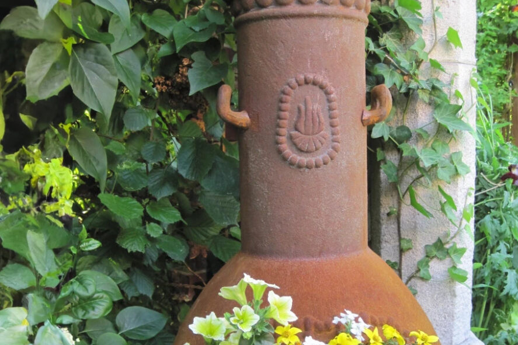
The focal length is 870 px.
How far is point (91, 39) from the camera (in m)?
1.204
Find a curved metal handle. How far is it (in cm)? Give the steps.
Location: (228, 111)
Edge pixels: (219, 87), (243, 128)
Size in pixels = sqrt((243 - 219)^2 + (128 - 87)^2) = 48 px
True size ≈ 6.8 cm
Depth = focal length * true size / size in pixels = 870 * 6.8 / 48 = 123.2 cm
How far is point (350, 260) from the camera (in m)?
1.253
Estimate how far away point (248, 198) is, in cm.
126.5
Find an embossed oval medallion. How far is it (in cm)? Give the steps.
Location: (308, 122)
Edge pixels: (307, 74), (308, 167)
Size in pixels = sqrt((308 - 307)^2 + (167 - 74)^2) = 93 px
True size ≈ 13.0 cm
Depth = focal length * true size / size in pixels = 870 * 13.0 / 93 = 121.6 cm
